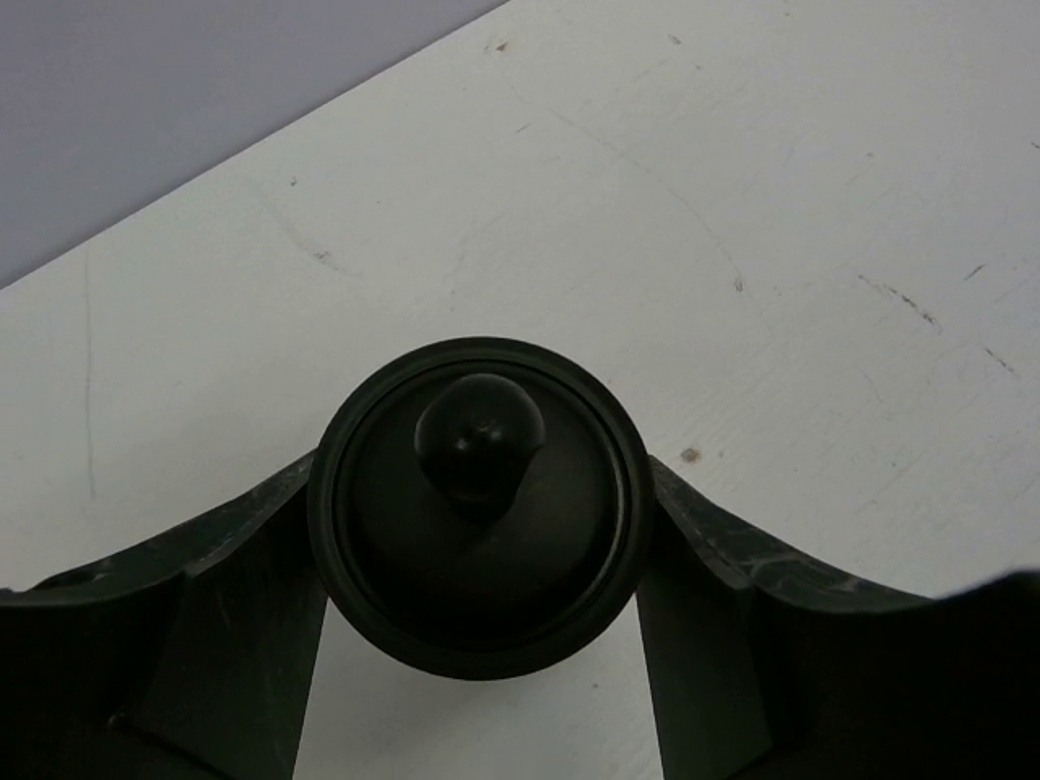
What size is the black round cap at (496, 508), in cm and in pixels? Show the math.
Physical size ≈ 6.0 cm
Edges: (309, 508), (652, 508)
Size in pixels = 652 − 309 = 343 px
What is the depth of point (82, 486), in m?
0.22
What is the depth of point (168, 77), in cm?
23.3
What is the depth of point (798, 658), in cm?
5.8
